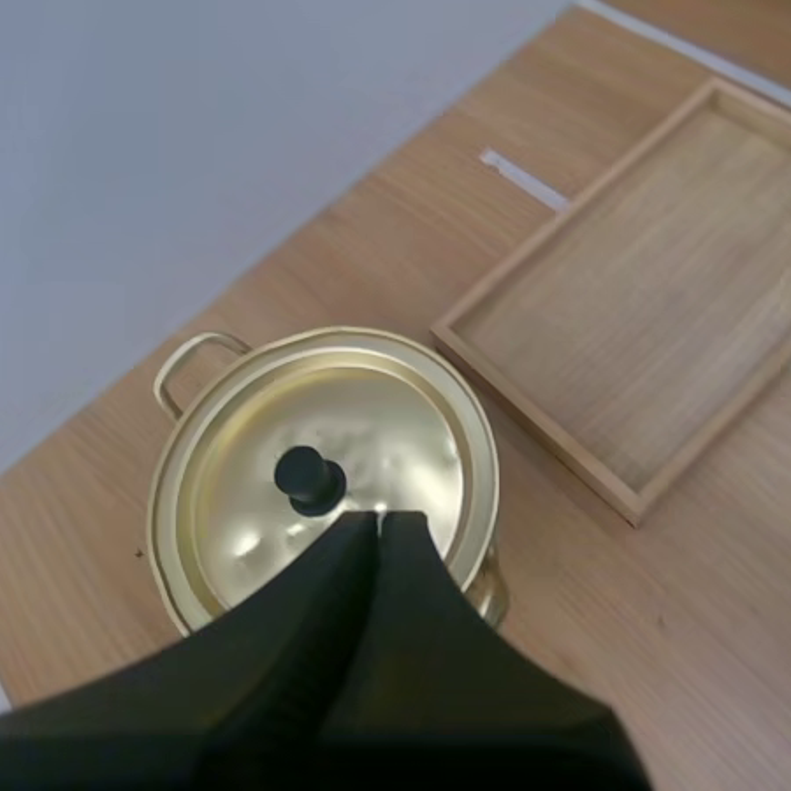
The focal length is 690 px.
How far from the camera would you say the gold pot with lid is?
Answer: 33.2 centimeters
